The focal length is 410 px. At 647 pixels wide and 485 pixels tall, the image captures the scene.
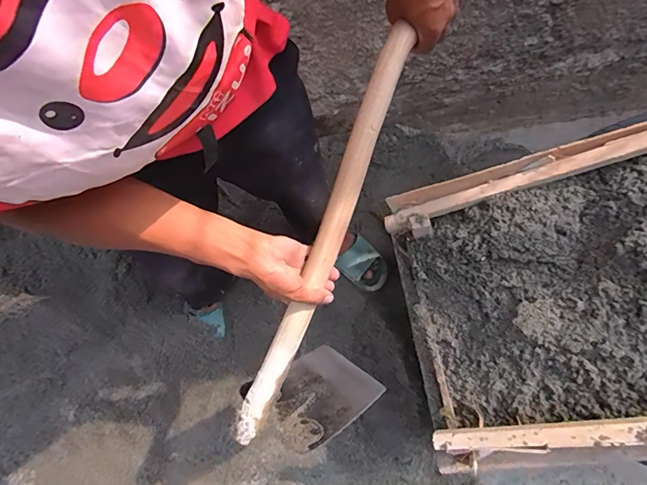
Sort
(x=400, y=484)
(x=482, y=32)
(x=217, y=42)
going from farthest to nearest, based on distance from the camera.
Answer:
(x=400, y=484)
(x=482, y=32)
(x=217, y=42)

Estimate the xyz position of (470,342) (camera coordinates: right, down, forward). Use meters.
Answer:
(0.300, 0.205, 0.840)

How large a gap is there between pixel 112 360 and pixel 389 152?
1078 millimetres

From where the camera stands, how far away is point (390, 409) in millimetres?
1162

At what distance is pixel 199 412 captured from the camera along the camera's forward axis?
4.015ft

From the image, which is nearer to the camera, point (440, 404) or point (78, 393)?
point (440, 404)

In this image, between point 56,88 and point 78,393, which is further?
point 78,393

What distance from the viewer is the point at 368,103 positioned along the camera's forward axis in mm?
524

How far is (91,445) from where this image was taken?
1171 millimetres

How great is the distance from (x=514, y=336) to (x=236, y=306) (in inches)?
30.99

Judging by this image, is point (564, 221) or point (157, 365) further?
point (157, 365)

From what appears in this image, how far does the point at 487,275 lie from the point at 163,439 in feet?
3.294

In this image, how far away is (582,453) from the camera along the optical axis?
0.714m

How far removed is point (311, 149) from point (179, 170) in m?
0.241

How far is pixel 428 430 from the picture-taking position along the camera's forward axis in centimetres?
114.9

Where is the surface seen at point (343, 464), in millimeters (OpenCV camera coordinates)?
(55, 612, 1134)

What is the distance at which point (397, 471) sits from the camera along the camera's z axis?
3.693 ft

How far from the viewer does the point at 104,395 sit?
3.975ft

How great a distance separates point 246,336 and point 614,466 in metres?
1.060

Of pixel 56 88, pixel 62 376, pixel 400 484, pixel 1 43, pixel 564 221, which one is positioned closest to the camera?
pixel 1 43

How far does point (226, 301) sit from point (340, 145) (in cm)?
60.3

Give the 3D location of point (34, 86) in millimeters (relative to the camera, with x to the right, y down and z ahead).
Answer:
(-151, -82, 215)

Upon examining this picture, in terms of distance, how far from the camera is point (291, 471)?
1145 millimetres
